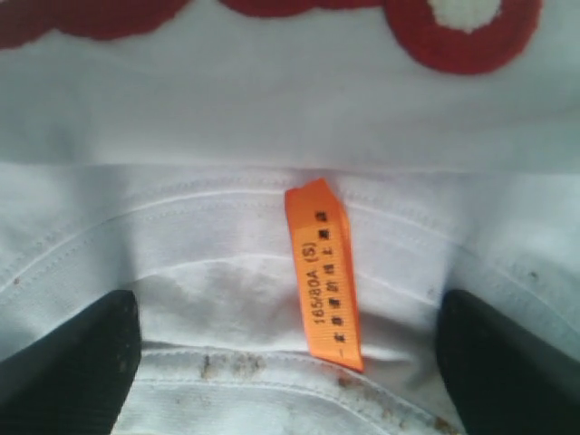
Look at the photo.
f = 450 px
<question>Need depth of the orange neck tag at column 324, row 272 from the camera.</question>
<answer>106 mm or so.</answer>
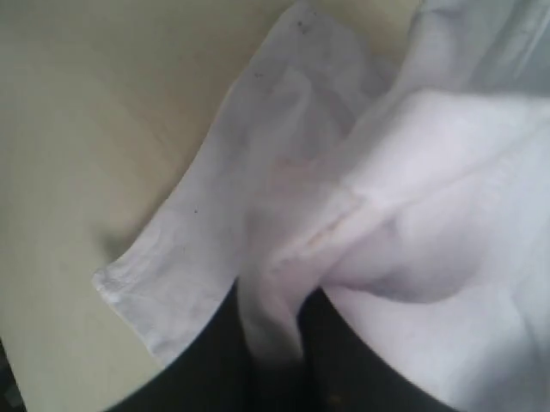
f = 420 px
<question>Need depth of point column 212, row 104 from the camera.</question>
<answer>280 mm or so.</answer>
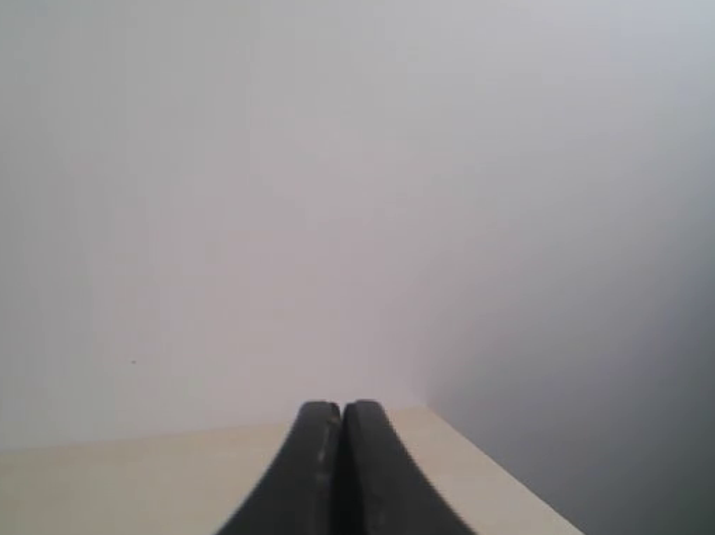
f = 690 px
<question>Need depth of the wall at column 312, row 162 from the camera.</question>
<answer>682 mm or so.</answer>
